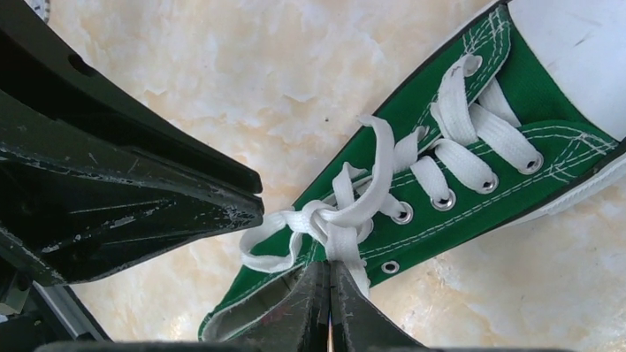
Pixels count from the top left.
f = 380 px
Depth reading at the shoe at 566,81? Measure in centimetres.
Roughly 13.6 cm.
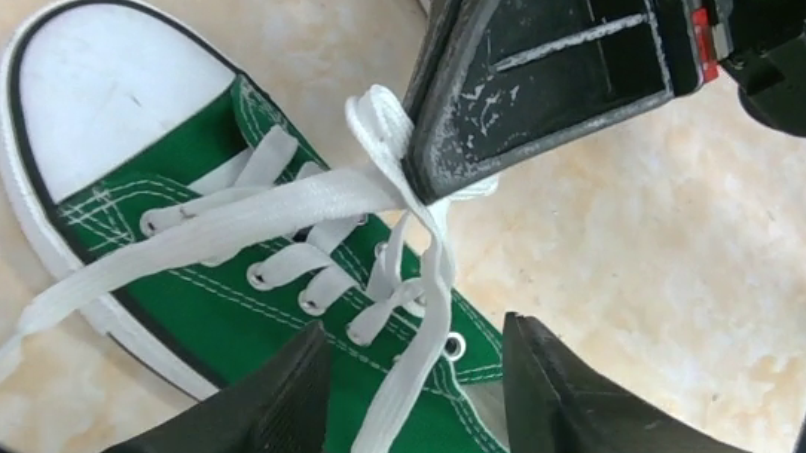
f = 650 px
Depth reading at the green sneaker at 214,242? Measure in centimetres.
Roughly 15.4 cm.
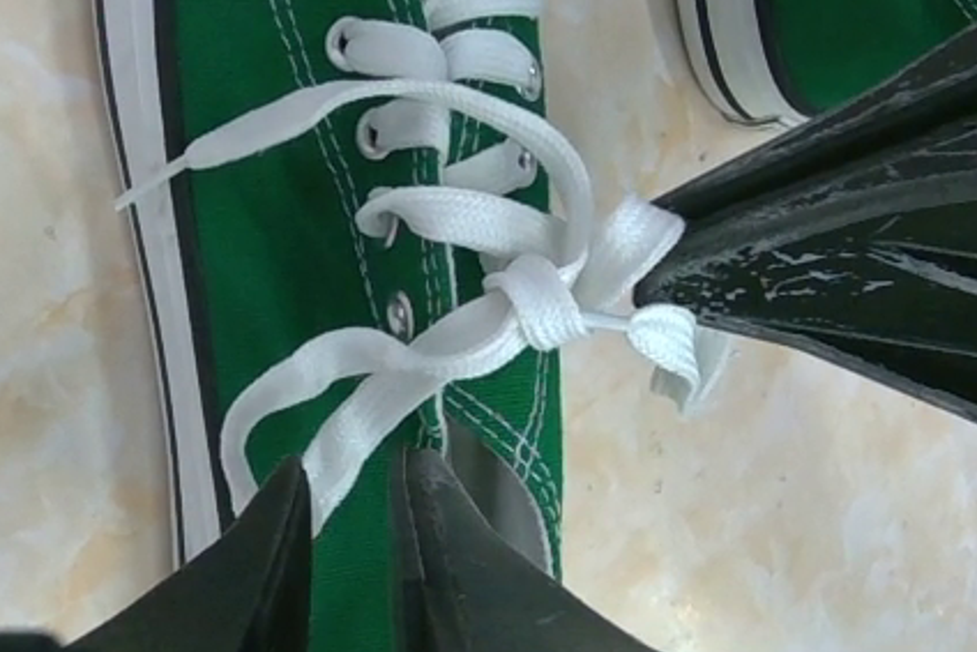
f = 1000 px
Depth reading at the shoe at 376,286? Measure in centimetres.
Roughly 17.3 cm.
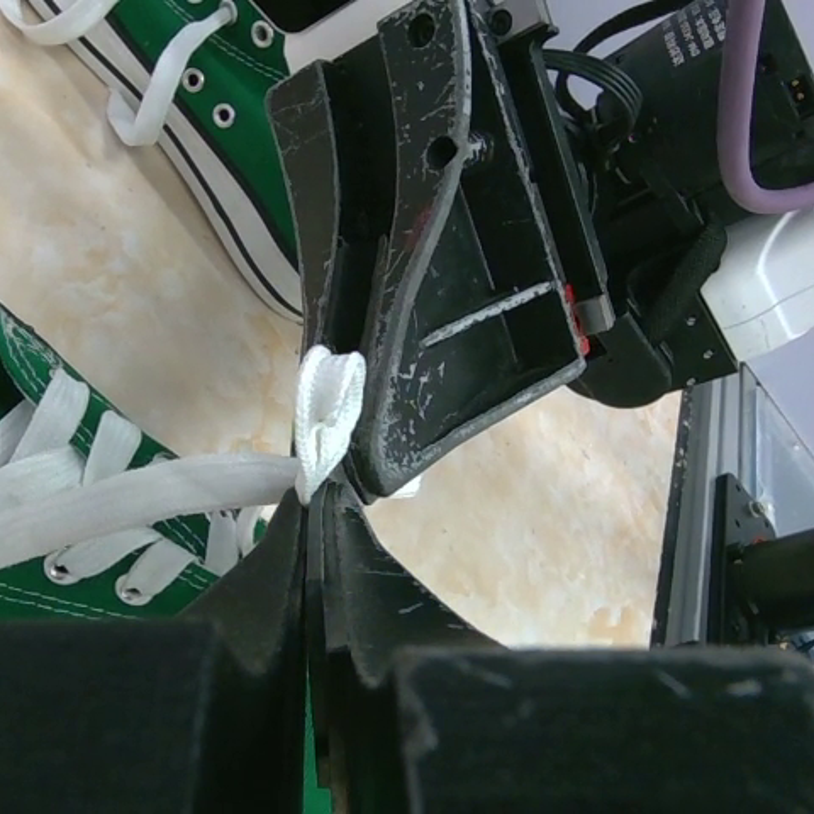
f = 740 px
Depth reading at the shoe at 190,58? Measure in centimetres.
Roughly 27.9 cm.
